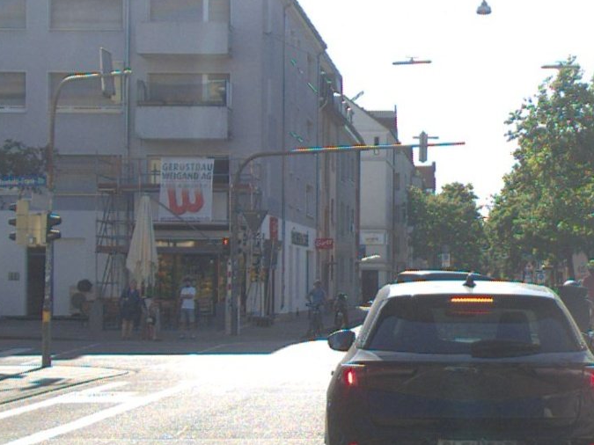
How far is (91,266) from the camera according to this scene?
51.8 m

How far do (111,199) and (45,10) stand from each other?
688cm

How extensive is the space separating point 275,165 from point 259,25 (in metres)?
5.47

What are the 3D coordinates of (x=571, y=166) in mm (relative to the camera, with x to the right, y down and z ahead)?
(11212, -2203, 57550)

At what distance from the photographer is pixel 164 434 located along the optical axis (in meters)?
15.1

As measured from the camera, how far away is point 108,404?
1907 centimetres

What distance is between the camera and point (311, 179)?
64.7 m

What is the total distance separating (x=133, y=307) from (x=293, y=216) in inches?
704

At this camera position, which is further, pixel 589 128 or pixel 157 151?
pixel 589 128

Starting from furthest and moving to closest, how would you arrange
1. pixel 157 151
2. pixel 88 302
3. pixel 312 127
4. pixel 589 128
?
pixel 312 127
pixel 589 128
pixel 157 151
pixel 88 302

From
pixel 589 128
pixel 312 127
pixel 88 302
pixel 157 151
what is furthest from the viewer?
pixel 312 127

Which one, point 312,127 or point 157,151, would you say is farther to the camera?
point 312,127

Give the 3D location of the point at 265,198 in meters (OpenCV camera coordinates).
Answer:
(-1.11, -0.83, 51.76)

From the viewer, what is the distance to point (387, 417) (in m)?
8.06

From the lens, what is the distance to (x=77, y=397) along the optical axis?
67.3 feet

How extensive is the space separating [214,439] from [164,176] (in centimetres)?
3510

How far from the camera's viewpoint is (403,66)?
166ft

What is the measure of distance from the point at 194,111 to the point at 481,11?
611 inches

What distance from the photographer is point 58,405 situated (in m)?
19.1

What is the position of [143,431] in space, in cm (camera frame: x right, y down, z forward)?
(-163, 213, 1539)

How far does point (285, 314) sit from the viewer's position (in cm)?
5647

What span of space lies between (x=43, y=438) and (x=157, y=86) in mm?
37939
